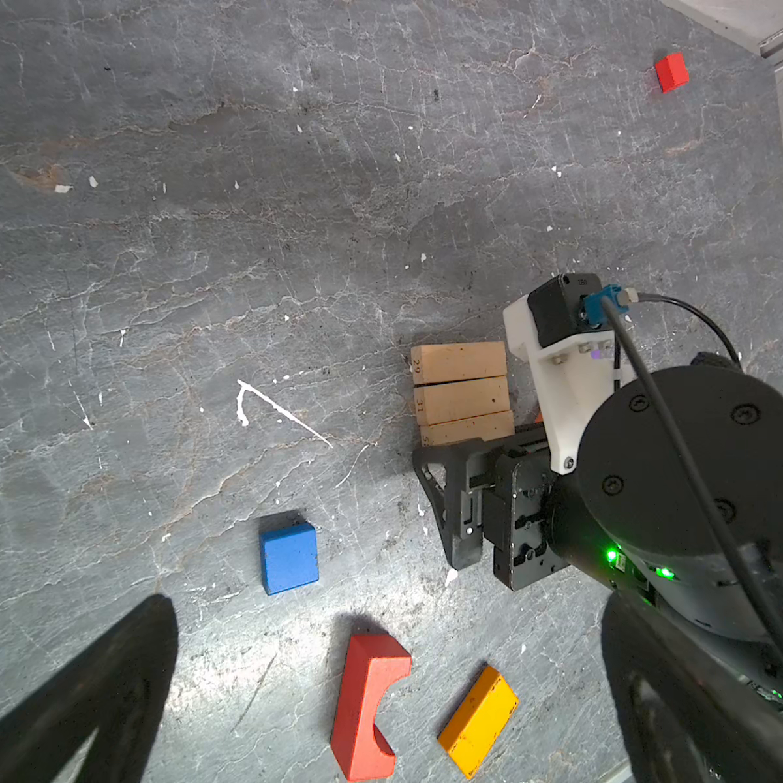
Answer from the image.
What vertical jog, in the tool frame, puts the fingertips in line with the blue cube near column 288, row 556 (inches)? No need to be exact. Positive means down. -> 4
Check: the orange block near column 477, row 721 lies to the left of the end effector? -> No.
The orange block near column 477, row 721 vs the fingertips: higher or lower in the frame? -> Lower.
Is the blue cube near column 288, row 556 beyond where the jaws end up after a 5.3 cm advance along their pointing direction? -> Yes.
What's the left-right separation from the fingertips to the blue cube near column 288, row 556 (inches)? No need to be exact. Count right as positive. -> -2
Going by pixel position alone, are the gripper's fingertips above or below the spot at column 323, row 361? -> Below.
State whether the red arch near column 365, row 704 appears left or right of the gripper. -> left
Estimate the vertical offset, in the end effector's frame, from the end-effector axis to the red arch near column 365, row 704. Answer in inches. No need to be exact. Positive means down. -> 7
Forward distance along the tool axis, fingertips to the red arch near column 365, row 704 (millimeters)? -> 83
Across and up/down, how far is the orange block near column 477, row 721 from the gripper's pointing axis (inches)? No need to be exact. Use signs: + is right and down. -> 2, 10
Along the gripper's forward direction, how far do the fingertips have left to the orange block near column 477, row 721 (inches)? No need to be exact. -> 4
